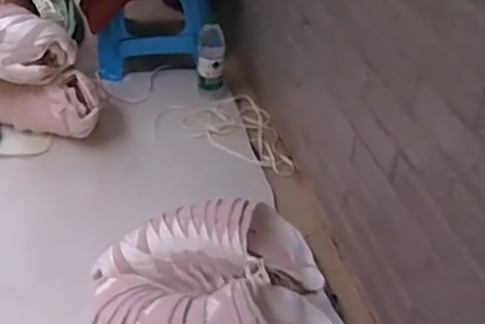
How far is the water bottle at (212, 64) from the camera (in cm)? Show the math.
Edge pixels: (211, 23), (210, 96)
Physical size ≈ 17.7 cm
Size in the image = √((211 − 210)² + (96 − 23)²) = 73 px
Focal length ≈ 620 px
Distance = focal length × physical size ÷ size in the image = 620 × 17.7 ÷ 73 = 150.3 cm
